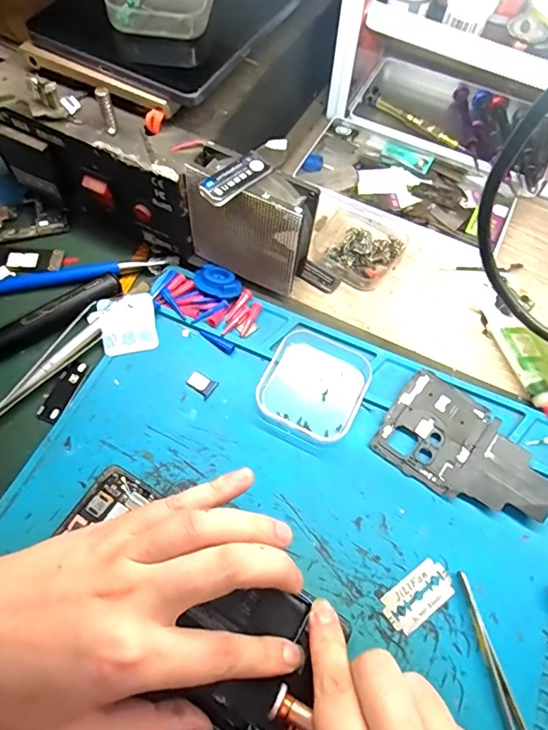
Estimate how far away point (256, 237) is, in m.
0.301
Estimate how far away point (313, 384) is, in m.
0.304
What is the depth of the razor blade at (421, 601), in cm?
25.9
